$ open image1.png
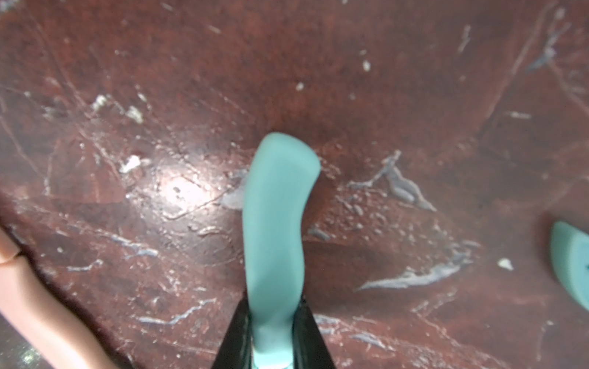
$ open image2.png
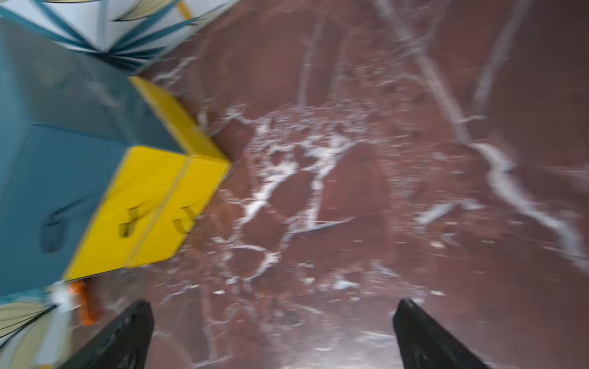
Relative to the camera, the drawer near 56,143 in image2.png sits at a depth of 7 inches.
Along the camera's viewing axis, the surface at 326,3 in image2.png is 12 inches out.
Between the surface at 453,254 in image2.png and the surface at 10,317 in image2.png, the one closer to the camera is the surface at 453,254 in image2.png.
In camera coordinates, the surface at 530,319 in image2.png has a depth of 9 inches.
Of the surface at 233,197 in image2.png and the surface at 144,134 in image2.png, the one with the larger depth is the surface at 233,197 in image2.png.
